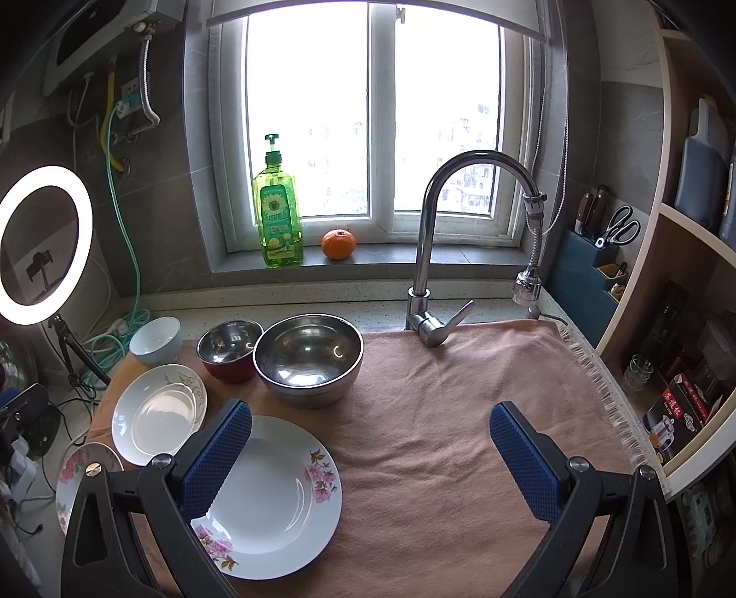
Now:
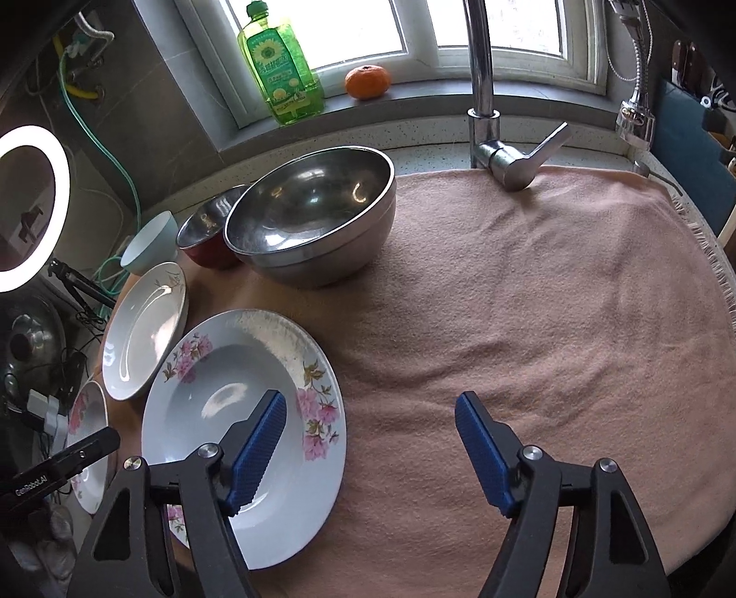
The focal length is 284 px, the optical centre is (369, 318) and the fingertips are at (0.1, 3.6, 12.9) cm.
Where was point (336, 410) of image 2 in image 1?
[334, 474]
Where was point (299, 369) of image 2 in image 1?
[307, 454]
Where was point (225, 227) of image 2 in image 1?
[254, 361]
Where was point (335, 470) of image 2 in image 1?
[336, 505]
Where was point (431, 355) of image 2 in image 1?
[380, 448]
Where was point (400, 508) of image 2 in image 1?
[371, 529]
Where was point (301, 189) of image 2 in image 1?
[300, 340]
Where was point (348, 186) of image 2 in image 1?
[331, 344]
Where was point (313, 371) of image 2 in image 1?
[317, 455]
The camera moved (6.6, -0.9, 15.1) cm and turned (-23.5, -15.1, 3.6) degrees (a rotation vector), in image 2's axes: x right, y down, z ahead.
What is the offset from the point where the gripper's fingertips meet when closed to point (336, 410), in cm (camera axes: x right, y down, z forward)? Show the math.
Same point in image 1: (334, 474)
Lens distortion: large, but it mostly cancels out here
With the camera's turn undone = (334, 474) rotated by (23.5, 15.1, -3.6) degrees = (415, 344)
Shift in x = 415 − 336 = 79 px
Pixels from centre = 415 − 369 = 46 px
Depth = (focal length × move right − pixels from centre × move ahead) / shift = (284 × 6.6 − 46 × 15.1) / 79 = (1874.4 − 694.6) / 79 = 1179.8 / 79 = 14.9 cm
Right of the camera ≈ -1.8 cm
Down from the camera ≈ 5.0 cm
Offset = (right, down, depth) − fingertips = (-1.8, 5.0, 14.9) − (0.1, 3.6, 12.9) = (-1.9, 1.4, 2.0) cm
If I closed now, would that point be between the fingertips? no
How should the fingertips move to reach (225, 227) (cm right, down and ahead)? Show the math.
Same point in image 1: (254, 361)
Lens distortion: too large to triangulate
Depth ≈ 20.4 cm
Right of the camera ≈ -11.9 cm
Down from the camera ≈ -7.5 cm
Offset = (right, down, depth) − fingertips = (-11.9, -7.5, 20.4) − (0.1, 3.6, 12.9) = (-12.0, -11.1, 7.5) cm
If I closed now, would that point be between the fingertips? no
